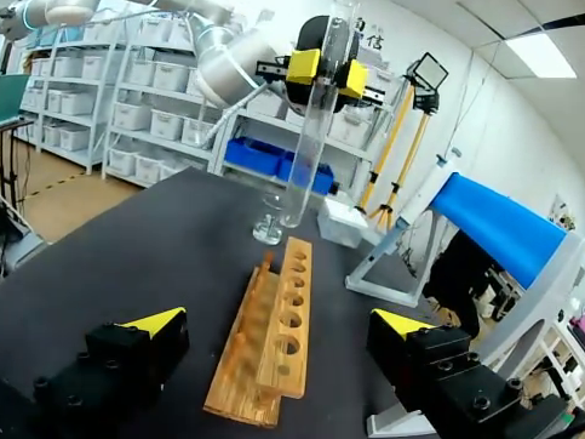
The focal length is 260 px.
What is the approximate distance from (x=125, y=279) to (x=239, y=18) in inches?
84.62

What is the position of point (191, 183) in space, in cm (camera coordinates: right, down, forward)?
(-27.5, -9.9, 65.9)

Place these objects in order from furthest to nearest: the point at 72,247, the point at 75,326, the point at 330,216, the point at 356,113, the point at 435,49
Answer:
the point at 435,49 → the point at 356,113 → the point at 330,216 → the point at 72,247 → the point at 75,326

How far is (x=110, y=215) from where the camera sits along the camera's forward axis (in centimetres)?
38.8

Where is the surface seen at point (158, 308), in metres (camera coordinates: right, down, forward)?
(-0.161, 0.107, 0.264)

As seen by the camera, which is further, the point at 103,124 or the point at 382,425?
the point at 103,124

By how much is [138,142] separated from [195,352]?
2563 millimetres

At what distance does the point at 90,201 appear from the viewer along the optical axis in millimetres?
1601

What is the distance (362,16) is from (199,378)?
2.797 m

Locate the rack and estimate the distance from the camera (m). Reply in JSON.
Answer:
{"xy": [287, 291], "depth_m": 0.251}

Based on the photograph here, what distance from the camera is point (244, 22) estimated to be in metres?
1.623

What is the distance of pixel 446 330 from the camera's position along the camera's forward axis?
0.076m

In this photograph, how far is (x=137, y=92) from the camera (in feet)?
6.912

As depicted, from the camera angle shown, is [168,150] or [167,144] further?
[168,150]

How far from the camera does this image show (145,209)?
45.5 cm

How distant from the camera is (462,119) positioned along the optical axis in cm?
211.9

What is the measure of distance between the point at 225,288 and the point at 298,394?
0.225m

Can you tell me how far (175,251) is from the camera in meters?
0.377
